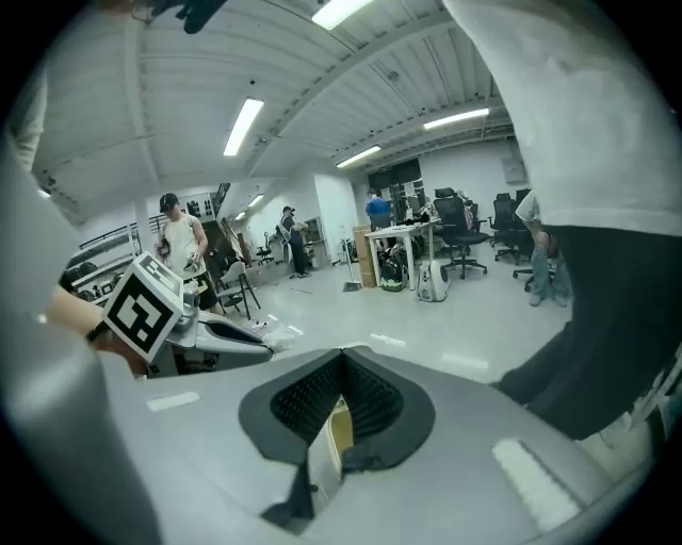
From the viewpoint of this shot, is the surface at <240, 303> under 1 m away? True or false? False.
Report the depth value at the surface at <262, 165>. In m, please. Roughly 3.15 m.
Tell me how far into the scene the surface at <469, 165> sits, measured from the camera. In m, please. Roughly 3.00 m.
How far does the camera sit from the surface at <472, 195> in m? Roughly 3.24 m.
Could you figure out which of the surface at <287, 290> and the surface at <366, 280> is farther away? The surface at <287, 290>.
